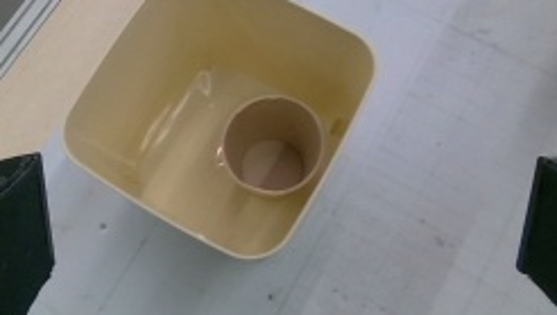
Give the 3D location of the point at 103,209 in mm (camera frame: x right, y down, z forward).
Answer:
(-154, 46, 419)

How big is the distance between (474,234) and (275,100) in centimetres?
20.3

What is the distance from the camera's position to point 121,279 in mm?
403

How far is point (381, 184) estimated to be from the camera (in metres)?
0.430

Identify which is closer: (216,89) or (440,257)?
(440,257)

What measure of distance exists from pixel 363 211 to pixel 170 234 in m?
0.164

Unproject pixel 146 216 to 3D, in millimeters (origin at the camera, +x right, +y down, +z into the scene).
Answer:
(-115, 51, 418)

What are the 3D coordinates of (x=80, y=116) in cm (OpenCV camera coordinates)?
(-12.8, -2.6, 30.5)

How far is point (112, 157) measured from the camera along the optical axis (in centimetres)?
37.7

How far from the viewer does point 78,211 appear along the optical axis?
0.418m

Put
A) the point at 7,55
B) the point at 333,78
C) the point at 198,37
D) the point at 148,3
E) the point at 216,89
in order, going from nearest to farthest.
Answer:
the point at 148,3 → the point at 333,78 → the point at 198,37 → the point at 216,89 → the point at 7,55

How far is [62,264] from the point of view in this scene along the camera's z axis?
405 mm

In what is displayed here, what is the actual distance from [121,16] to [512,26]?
0.376 meters

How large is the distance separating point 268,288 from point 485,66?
279 millimetres

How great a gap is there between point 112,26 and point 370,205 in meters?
0.304

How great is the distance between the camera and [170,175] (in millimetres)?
426

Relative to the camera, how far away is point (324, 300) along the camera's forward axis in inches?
15.87

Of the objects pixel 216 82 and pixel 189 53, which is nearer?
pixel 189 53

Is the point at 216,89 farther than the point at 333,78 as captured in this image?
Yes

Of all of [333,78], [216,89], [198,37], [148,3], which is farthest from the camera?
[216,89]

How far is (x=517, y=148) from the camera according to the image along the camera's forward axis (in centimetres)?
44.2

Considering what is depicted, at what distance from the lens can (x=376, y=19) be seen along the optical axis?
47.3 cm

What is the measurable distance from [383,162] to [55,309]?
0.304m
